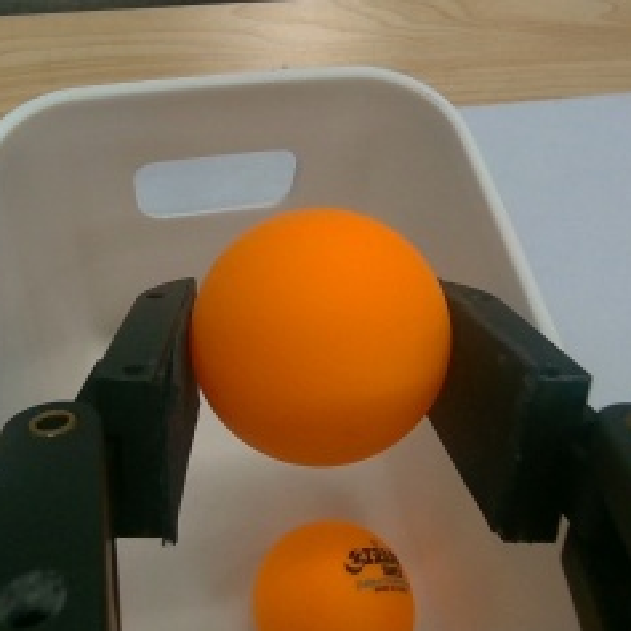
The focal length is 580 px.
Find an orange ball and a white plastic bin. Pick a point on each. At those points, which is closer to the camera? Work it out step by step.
Orange ball: at (320, 310), depth ≈ 8.3 cm
White plastic bin: at (312, 137), depth ≈ 13.9 cm
Comparison: 8.3 < 13.9
Answer: orange ball
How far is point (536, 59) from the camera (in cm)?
30.6
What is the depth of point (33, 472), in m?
0.063
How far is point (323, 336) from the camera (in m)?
0.082
